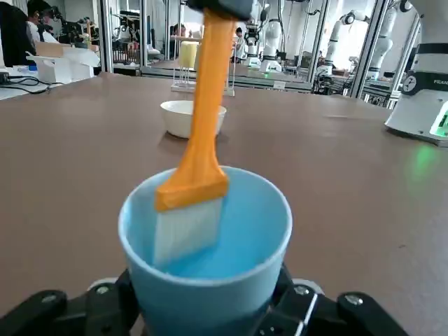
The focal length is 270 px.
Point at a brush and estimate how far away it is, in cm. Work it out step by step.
Location: (189, 199)
Opposite edges: (177, 259), (228, 17)
Size in the image = sqrt((228 - 177)^2 + (259 - 17)^2) = 247 px
Actual size: about 10.7 cm
Distance from the camera = focal length * actual size / size in the image = 270 * 10.7 / 247 = 11.7 cm
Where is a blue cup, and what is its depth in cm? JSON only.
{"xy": [213, 293], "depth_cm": 8.2}
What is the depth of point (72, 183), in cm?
29.4
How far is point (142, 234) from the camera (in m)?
0.119
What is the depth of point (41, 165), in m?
0.324
